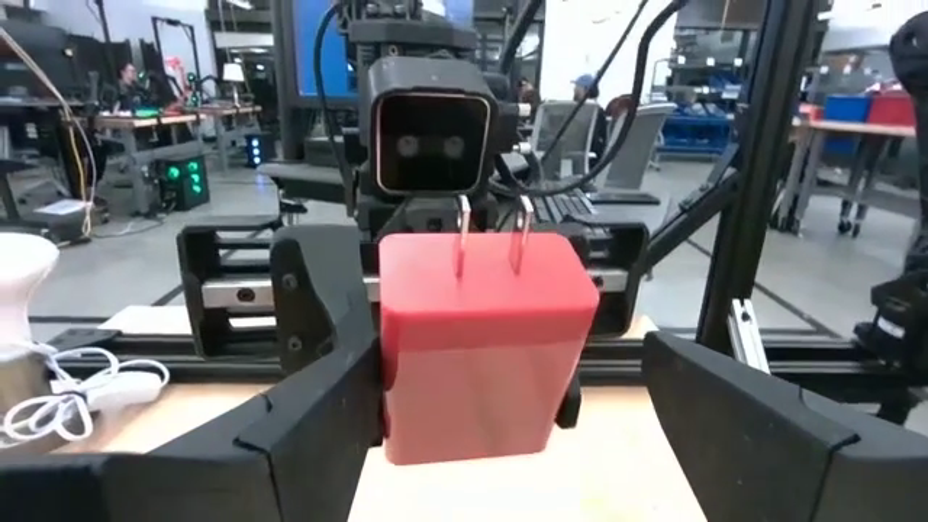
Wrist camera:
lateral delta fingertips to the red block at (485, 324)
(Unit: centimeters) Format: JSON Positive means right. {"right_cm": -0.7}
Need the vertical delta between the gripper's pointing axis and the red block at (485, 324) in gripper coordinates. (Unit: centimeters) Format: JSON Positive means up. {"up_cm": 1.1}
